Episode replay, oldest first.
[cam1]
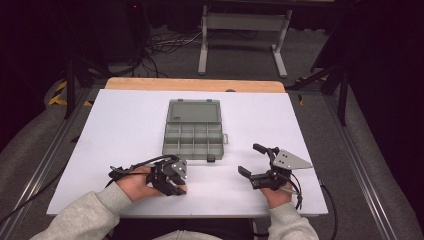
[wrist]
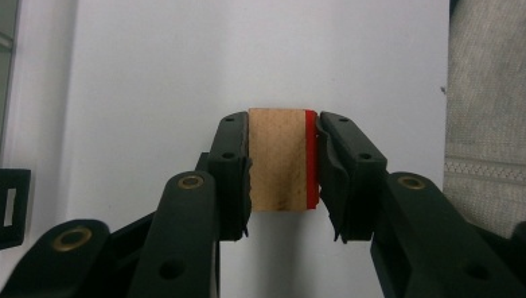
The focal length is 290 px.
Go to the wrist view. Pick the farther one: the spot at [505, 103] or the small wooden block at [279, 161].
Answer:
The spot at [505, 103]
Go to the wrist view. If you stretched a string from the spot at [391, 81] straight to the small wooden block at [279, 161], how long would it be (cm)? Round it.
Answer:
7 centimetres
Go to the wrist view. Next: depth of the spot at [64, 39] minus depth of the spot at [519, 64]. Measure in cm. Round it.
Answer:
-4 centimetres
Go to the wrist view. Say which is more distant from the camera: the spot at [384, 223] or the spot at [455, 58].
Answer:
The spot at [455, 58]
